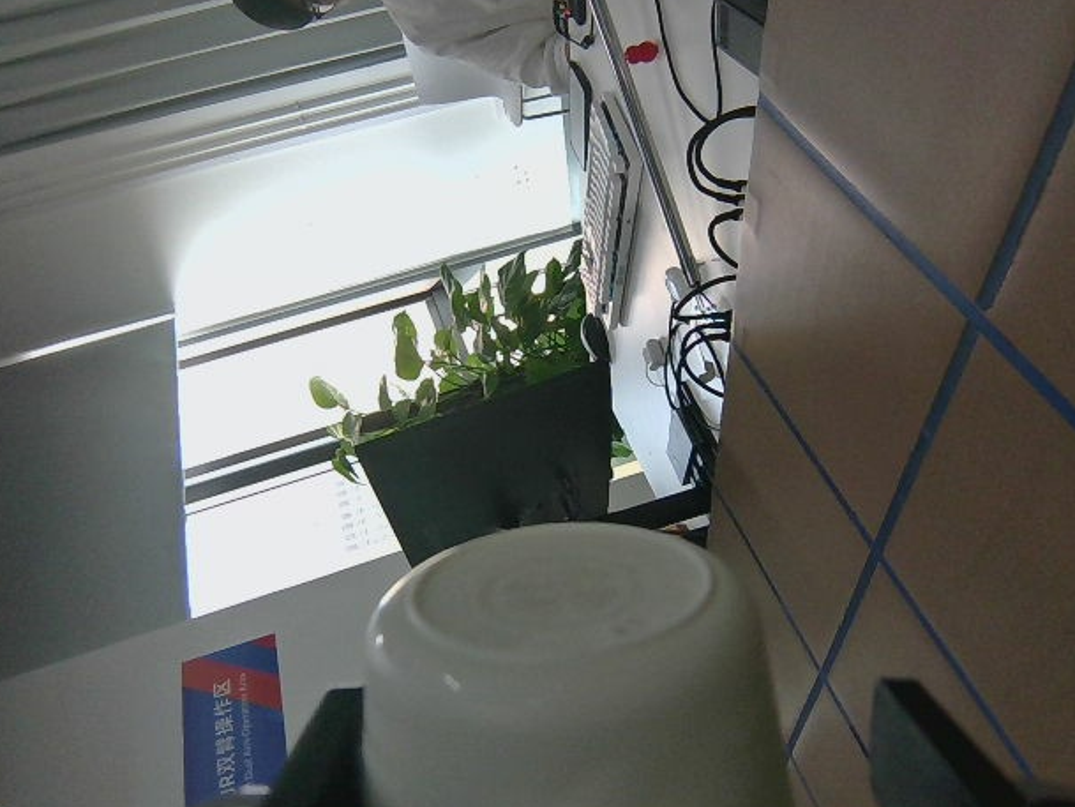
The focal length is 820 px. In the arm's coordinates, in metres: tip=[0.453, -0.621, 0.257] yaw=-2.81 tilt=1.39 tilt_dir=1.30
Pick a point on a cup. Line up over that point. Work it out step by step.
Cup: pixel (565, 673)
Where the gripper would land: right of the picture
Gap right in the picture: about 0.002 m
Gap up in the picture: about 0.049 m
Picture right, in the arm's axes = (cos(yaw), sin(yaw)) = (cos(-2.81), sin(-2.81)) = (-0.946, -0.326)
Picture up, in the arm's axes = (-sin(yaw), cos(yaw)) = (0.326, -0.946)
Move = gap right * picture right + gap up * picture up = 0.002 * (-0.946, -0.326) + 0.049 * (0.326, -0.946) = (0.014, -0.047) m
Target = tip + move = (0.453, -0.621) + (0.014, -0.047) = (0.467, -0.668) m
Distance to move = sqrt(0.014^2 + (-0.047)^2) = 0.049 m
Lined up already (within 0.02 m)? 0.049 >= 0.02, so no
